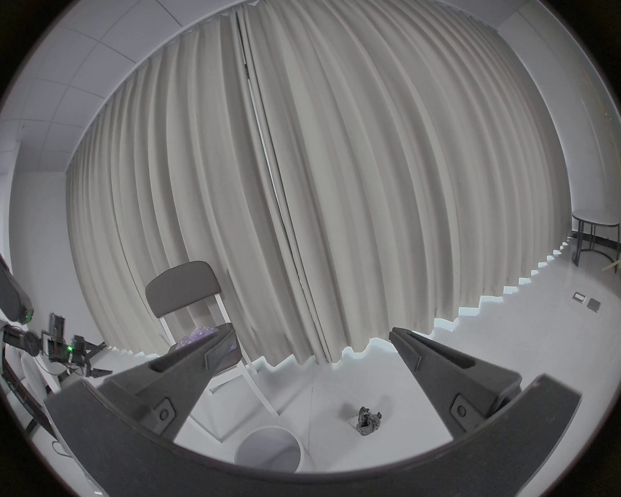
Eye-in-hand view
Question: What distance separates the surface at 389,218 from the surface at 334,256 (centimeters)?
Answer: 31.3cm

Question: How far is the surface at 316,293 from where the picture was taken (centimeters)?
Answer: 79.9cm

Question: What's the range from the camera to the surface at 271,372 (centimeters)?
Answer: 90.5cm

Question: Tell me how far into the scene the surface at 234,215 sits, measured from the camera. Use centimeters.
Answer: 82.6cm

